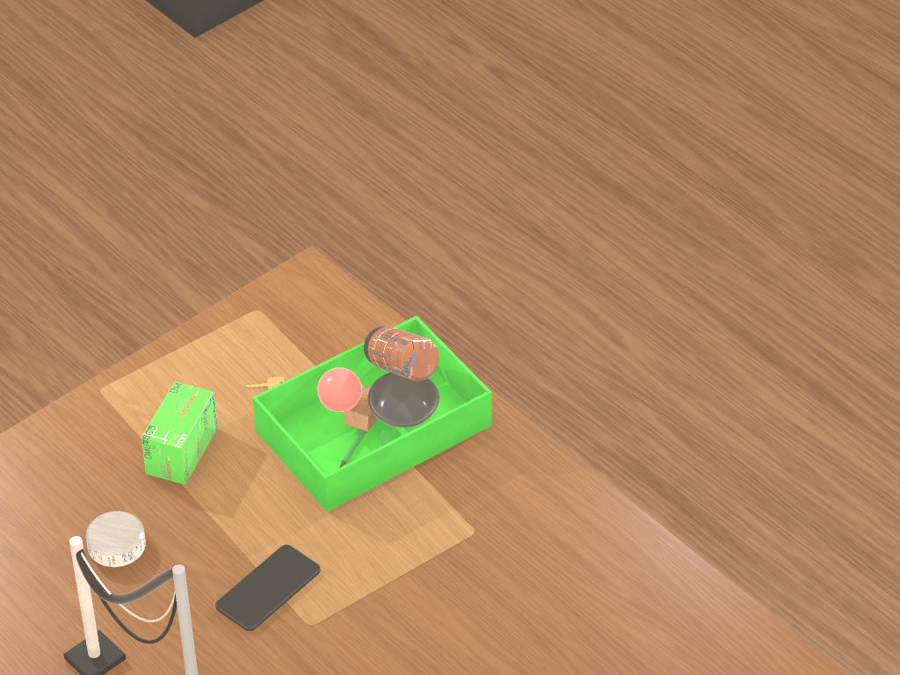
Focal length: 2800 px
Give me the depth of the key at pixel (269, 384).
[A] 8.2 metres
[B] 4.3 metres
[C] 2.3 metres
B
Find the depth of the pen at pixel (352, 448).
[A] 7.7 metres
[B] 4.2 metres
B
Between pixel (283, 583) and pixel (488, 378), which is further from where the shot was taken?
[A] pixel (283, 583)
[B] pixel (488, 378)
B
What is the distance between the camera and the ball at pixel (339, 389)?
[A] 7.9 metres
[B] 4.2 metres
B
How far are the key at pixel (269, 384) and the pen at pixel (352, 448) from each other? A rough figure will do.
0.2 metres
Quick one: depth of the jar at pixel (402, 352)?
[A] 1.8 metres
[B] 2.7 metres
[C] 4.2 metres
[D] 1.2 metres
C
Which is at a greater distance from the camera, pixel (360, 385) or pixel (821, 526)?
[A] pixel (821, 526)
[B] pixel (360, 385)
A
